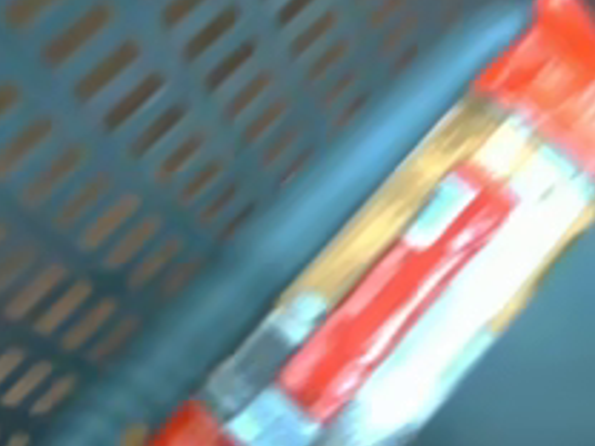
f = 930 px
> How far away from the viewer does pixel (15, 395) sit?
0.402m.
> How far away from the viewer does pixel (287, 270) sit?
0.442m.
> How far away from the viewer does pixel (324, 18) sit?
0.370m.
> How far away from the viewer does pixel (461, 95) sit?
0.440m.
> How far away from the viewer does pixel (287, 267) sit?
0.443m.
